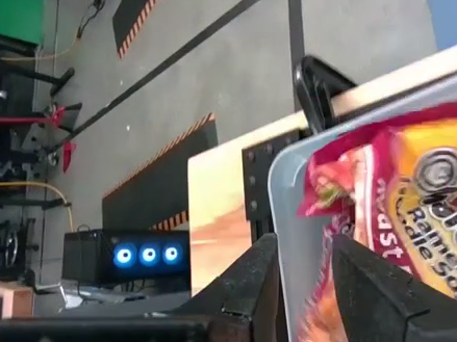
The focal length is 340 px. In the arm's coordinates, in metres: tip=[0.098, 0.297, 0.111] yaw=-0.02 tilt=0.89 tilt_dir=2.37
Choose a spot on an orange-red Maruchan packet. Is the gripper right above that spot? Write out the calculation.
Orange-red Maruchan packet: at (428, 216)
Going straight down, the gripper lands at: (426, 252)
Error right in the image ≈ 0.020 m
Error up in the image ≈ 0.013 m
Image right, in the arm's axes = (cos(yaw), sin(yaw)) = (cos(-0.02), sin(-0.02)) = (1.000, -0.020)
Image up, in the arm's axes = (-sin(yaw), cos(yaw)) = (0.020, 1.000)
Move = error right × image right + error up × image up = 0.020 × (1.000, -0.020) + 0.013 × (0.020, 1.000) = (0.020, 0.013) m
Target = tip + move = (0.098, 0.297) + (0.020, 0.013) = (0.118, 0.310) m
Length of the move = √(0.020² + 0.013²) = 0.024 m
Lined up (within 0.02 m)? 0.024 ≥ 0.02, so no
